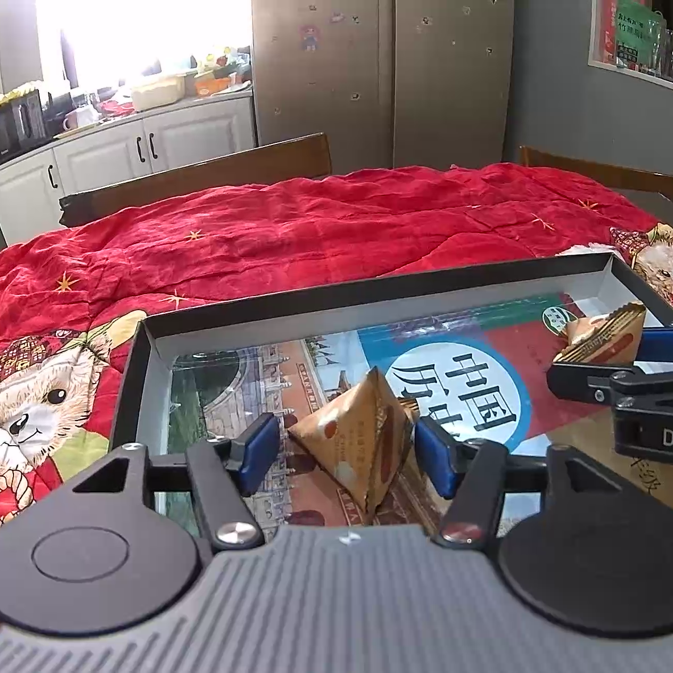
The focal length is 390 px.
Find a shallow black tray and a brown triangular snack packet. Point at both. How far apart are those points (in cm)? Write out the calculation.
Shallow black tray: at (356, 295), depth ≈ 21.3 cm
Brown triangular snack packet: at (361, 440), depth ≈ 13.0 cm
Difference across the image ≈ 5.7 cm
Depth difference = 21.3 − 13.0 = 8.3 cm
Total distance = √(difference across the image² + depth difference²) = √(5.7² + 8.3²) = 10.1 cm
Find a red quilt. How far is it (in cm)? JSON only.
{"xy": [330, 233], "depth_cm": 32.4}
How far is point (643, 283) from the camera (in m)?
0.215
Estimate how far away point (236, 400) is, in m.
0.187
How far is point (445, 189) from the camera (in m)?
0.417
